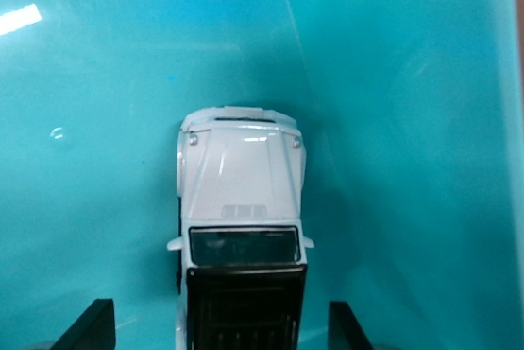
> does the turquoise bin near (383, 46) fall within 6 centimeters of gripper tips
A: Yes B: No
B: No
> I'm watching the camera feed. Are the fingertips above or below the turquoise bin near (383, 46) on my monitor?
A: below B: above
A: below
